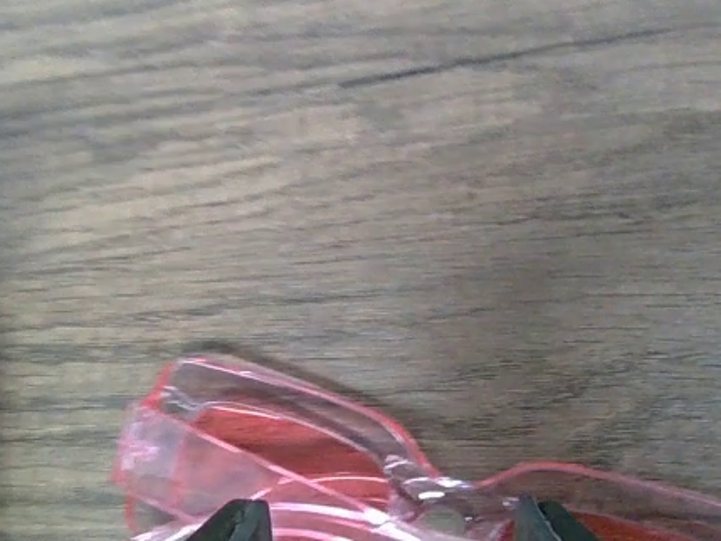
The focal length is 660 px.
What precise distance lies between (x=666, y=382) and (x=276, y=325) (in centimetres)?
8.9

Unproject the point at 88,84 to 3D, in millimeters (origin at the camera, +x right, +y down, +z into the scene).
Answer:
(-76, -52, 188)

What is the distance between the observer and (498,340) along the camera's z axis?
0.144 m

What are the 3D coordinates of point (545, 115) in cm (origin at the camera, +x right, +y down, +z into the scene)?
(4.2, -3.5, 15.0)

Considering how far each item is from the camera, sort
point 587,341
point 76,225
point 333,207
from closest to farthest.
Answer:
point 587,341, point 333,207, point 76,225

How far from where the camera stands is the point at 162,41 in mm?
183

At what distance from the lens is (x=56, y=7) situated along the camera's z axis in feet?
0.642

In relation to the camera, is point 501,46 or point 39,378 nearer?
point 501,46

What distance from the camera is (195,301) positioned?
6.59 inches

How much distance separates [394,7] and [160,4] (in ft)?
0.220

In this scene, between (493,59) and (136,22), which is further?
(136,22)

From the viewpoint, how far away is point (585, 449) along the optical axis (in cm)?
13.5

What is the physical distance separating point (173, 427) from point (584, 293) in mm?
103

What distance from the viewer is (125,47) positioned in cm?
18.6

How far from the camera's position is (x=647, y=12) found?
0.147 m

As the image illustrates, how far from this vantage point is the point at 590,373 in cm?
13.8

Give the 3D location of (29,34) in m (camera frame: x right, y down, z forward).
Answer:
(-0.097, -0.069, 0.197)

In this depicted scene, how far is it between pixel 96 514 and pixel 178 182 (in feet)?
0.289

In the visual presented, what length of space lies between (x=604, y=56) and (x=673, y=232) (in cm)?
4.3

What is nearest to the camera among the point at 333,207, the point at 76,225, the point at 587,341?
the point at 587,341

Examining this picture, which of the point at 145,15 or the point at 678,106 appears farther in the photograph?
the point at 145,15

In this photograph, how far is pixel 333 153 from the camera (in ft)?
0.535

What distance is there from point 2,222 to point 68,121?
3.4 cm
